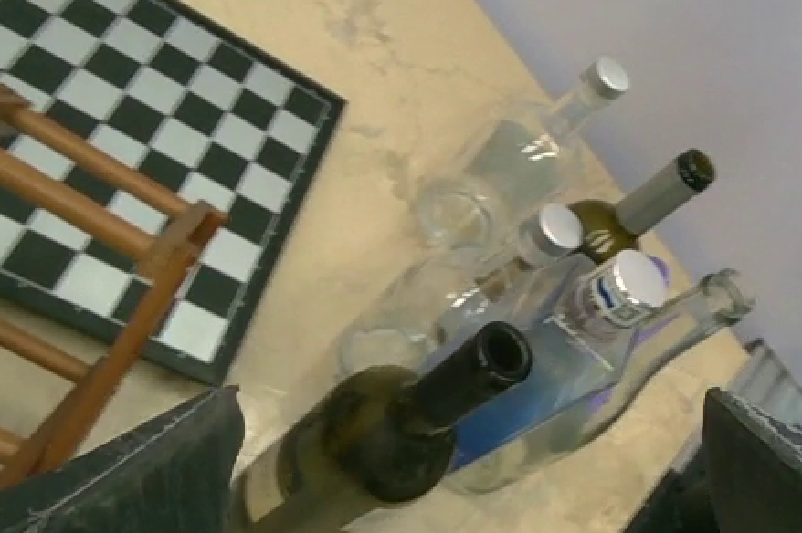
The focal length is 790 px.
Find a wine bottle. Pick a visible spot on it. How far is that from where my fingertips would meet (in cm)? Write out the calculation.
Where the fingertips would meet: at (470, 402), depth ≈ 14.8 cm
Wine bottle: at (357, 459), depth ≈ 38.3 cm
Forward = object depth - fingertip depth = 38.3 - 14.8 = 23.5 cm
Right of the fingertips ≈ -6.8 cm
Down from the fingertips ≈ 6.6 cm
Total distance = sqrt(forward^2 + right^2 + down^2) = sqrt(23.5^2 + (-6.8)^2 + 6.6^2) = 25.3 cm
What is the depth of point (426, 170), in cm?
78.6
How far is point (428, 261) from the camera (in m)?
0.55
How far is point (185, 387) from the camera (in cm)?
54.5
